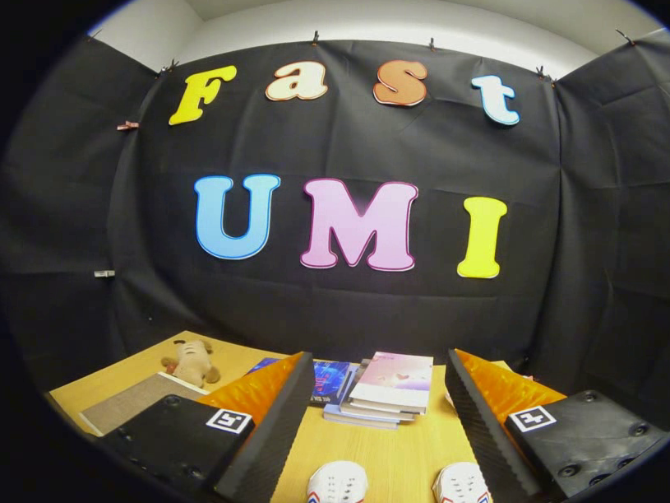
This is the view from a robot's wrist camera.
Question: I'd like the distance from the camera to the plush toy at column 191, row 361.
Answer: ~61.4 cm.

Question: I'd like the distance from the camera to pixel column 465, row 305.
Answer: ~82.5 cm.

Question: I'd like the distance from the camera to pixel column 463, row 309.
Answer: ~82.7 cm.

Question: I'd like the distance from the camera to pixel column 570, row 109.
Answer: ~66.2 cm.

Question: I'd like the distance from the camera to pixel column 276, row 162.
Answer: ~87.0 cm.

